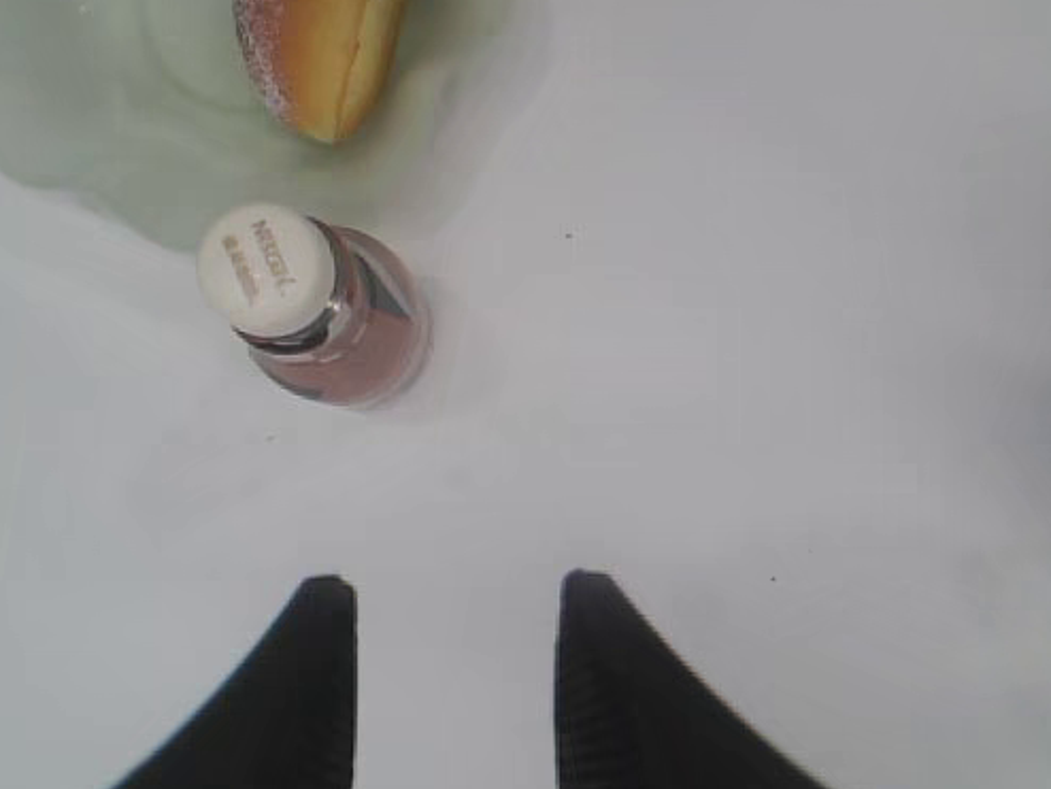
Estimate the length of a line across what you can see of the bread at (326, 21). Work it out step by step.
Physical size ≈ 5.7 cm
Edges: (237, 21), (398, 21)
Apparent size = 398 − 237 = 161 px
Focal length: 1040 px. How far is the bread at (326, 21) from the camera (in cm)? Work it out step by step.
Distance = focal length × physical size ÷ apparent size = 1040 × 5.7 ÷ 161 = 36.8 cm
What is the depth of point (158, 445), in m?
0.418
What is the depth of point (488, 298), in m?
0.409
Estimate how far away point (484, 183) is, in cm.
41.3
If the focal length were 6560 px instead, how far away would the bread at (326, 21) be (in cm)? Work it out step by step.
Distance = focal length × physical size ÷ apparent size = 6560 × 5.7 ÷ 161 = 232.2 cm
